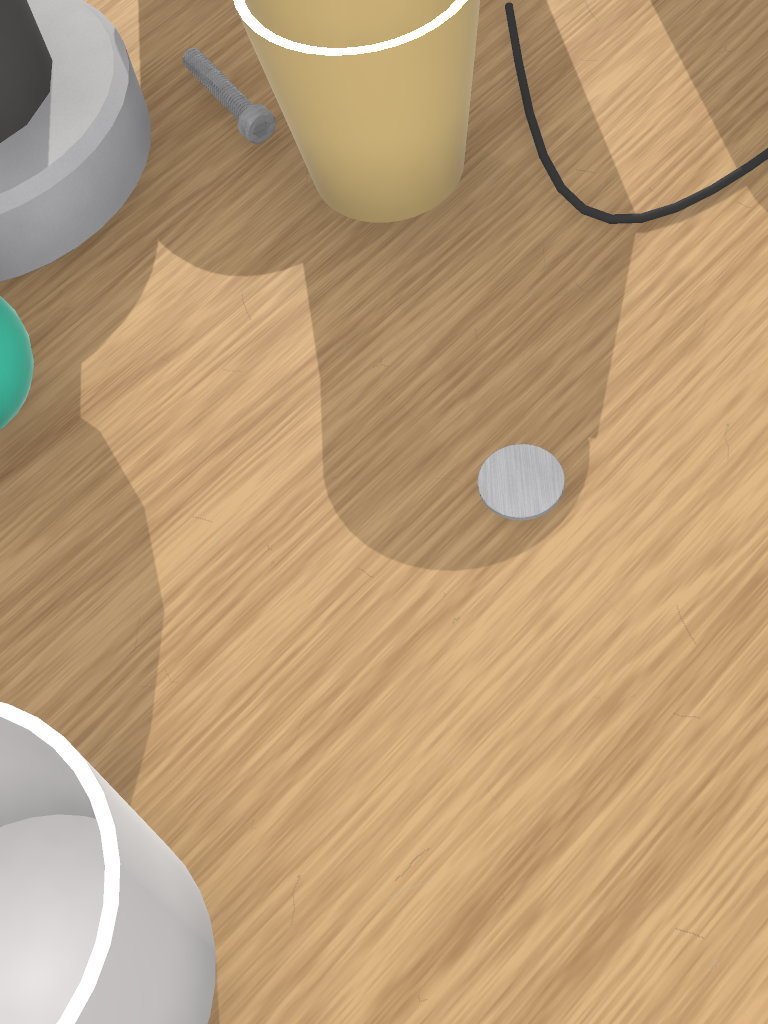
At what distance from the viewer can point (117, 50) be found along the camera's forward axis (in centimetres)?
43.1

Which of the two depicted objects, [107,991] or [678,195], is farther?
[678,195]

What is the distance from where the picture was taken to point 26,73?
40.8 centimetres

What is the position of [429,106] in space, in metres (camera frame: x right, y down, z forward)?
(0.013, -0.120, 0.377)

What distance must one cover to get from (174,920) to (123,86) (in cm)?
27.7

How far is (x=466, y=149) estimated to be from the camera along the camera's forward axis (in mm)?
434

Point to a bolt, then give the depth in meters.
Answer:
[231, 98], 0.447 meters

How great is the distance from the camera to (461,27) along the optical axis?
14.22 inches

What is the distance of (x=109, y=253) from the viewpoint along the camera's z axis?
430 mm

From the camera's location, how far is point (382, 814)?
320 millimetres

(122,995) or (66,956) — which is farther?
(66,956)

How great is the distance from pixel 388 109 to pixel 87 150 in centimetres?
10.4

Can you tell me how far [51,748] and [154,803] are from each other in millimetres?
74

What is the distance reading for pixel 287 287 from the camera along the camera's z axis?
412 millimetres

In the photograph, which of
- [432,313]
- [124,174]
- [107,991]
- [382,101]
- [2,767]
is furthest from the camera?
[124,174]

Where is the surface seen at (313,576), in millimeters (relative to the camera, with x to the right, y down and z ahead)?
(-20, 18, 357)

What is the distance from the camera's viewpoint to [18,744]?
0.278 meters

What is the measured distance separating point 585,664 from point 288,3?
22.6 centimetres
